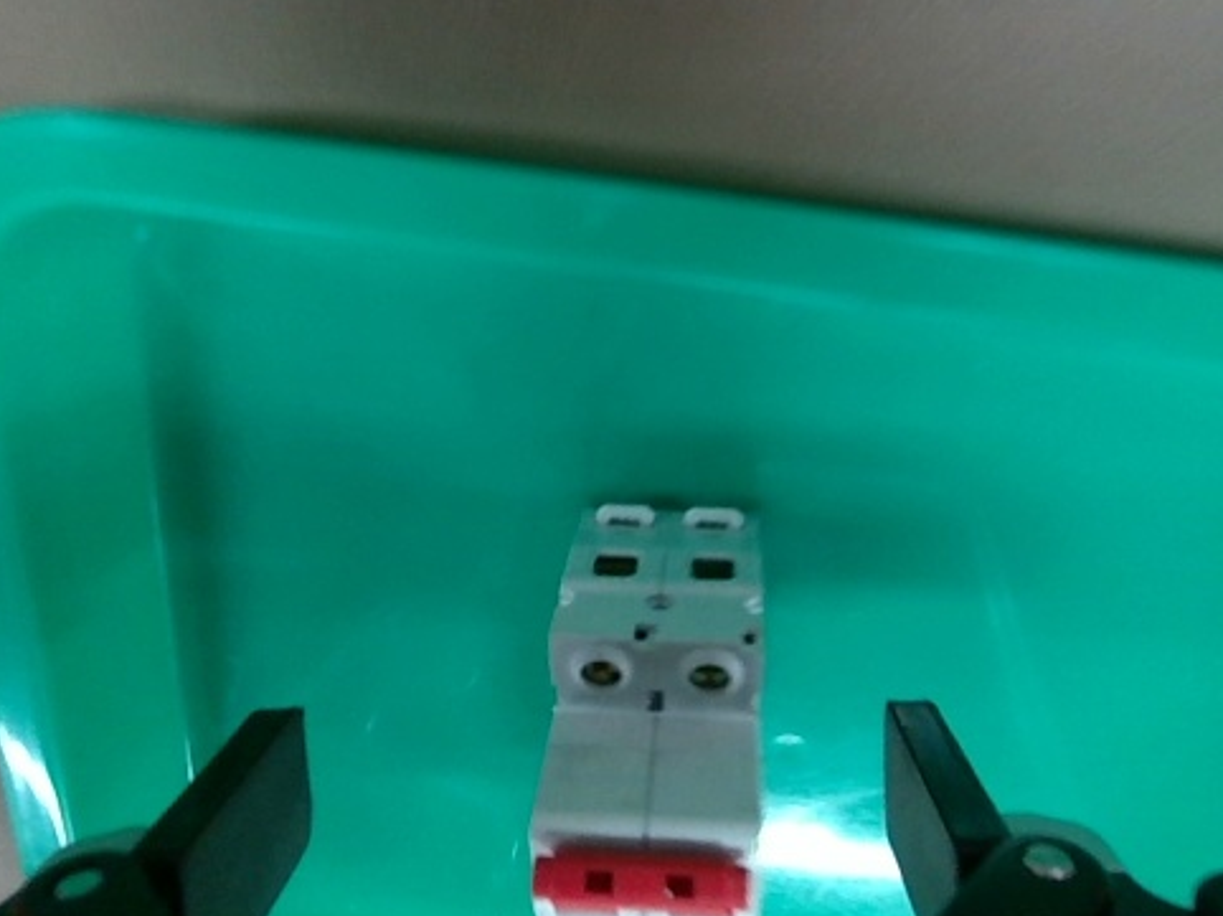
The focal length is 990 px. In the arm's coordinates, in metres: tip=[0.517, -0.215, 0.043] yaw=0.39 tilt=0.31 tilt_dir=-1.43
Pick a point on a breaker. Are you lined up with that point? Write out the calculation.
Breaker: pixel (645, 823)
Where the gripper would land: (596, 721)
Error right in the picture ~ 0.009 m
Error up in the picture ~ -0.001 m
Picture right, in the arm's axes = (cos(yaw), sin(yaw)) = (cos(0.39), sin(0.39)) = (0.925, 0.380)
Picture up, in the arm's axes = (-sin(yaw), cos(yaw)) = (-0.380, 0.925)
Move = error right * picture right + error up * picture up = 0.009 * (0.925, 0.380) + (-0.001) * (-0.380, 0.925) = (0.009, 0.002) m
New position = tip + move = (0.517, -0.215) + (0.009, 0.002) = (0.526, -0.213) m
Length of the move = sqrt(0.009**2 + 0.002**2) = 0.009 m
Lined up (within 0.02 m)? 0.009 < 0.02, so yes
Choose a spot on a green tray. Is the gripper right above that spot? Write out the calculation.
Green tray: pixel (280, 404)
Where the gripper would land: (596, 721)
Error right in the picture ~ -0.068 m
Error up in the picture ~ 0.035 m
Picture right, in the arm's axes = (cos(yaw), sin(yaw)) = (cos(0.39), sin(0.39)) = (0.925, 0.380)
Picture up, in the arm's axes = (-sin(yaw), cos(yaw)) = (-0.380, 0.925)
Move = error right * picture right + error up * picture up = -0.068 * (0.925, 0.380) + 0.035 * (-0.380, 0.925) = (-0.076, 0.007) m
New position = tip + move = (0.517, -0.215) + (-0.076, 0.007) = (0.441, -0.208) m
Length of the move = sqrt((-0.076)**2 + 0.007**2) = 0.076 m
Lined up (within 0.02 m)? 0.076 >= 0.02, so no
